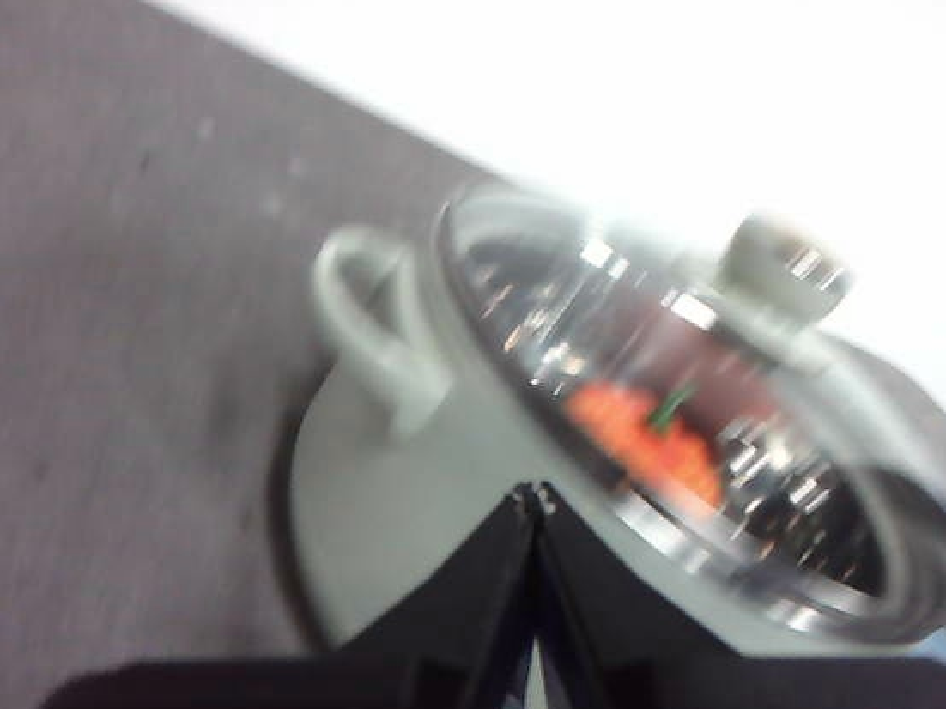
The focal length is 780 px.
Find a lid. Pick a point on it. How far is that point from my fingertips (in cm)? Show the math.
Where the fingertips would meet: at (539, 538), depth: about 12.3 cm
Lid: at (835, 503), depth: about 35.6 cm
Forward = object depth - fingertip depth = 35.6 - 12.3 = 23.3 cm
Right of the fingertips: about 13.6 cm
Down from the fingertips: about 4.0 cm
Straight-line distance = sqrt(forward^2 + right^2 + down^2) = sqrt(23.3^2 + 13.6^2 + 4.0^2) = 27.3 cm
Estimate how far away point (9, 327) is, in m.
0.32
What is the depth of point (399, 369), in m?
0.23
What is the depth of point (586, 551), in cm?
10.3
